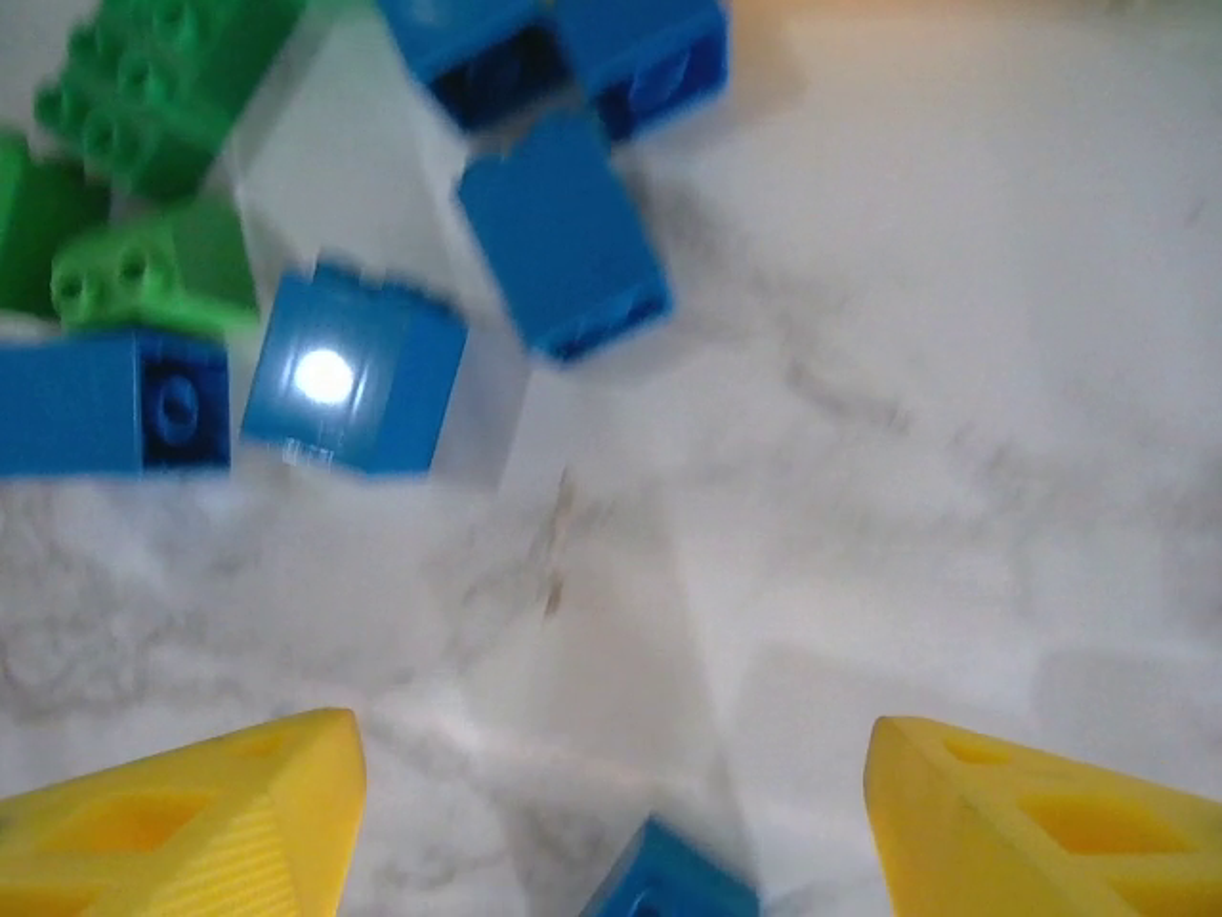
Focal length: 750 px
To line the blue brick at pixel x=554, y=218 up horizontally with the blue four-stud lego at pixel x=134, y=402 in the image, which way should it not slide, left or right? right
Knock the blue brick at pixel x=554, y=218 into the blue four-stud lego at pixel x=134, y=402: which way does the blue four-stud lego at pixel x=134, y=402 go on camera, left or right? left
